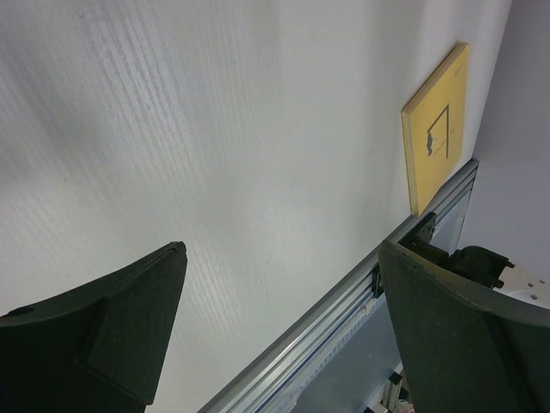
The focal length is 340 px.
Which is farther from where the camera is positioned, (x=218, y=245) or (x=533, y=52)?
(x=533, y=52)

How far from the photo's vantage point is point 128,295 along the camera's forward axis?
0.095 m

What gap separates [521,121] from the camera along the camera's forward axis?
0.642m

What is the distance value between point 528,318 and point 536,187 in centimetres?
78.4

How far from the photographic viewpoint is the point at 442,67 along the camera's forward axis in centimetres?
43.3

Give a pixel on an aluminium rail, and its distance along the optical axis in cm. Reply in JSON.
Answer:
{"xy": [344, 318], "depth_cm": 52.0}

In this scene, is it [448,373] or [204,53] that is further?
[204,53]

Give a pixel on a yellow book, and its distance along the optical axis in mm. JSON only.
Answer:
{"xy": [434, 129], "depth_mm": 466}

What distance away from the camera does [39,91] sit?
15.5cm

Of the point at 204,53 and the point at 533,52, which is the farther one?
the point at 533,52

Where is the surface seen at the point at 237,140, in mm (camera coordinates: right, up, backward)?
(-31, 49, -248)

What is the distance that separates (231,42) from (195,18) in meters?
0.028

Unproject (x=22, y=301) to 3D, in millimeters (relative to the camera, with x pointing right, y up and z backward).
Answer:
(-142, -52, -184)

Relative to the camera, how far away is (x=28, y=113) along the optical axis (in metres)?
0.155

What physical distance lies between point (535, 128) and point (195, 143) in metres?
0.688

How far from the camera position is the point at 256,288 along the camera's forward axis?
33.3 centimetres

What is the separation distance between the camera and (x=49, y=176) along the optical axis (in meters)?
0.171

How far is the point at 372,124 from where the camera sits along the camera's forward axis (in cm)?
37.2

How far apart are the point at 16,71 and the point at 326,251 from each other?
1.094ft
